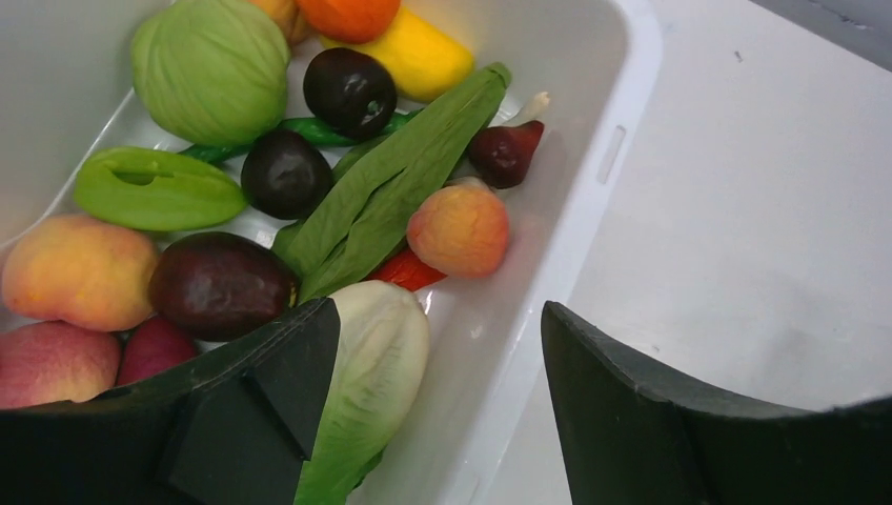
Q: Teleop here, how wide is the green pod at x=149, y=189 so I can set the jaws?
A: 5 centimetres
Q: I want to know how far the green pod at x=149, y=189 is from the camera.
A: 29 centimetres
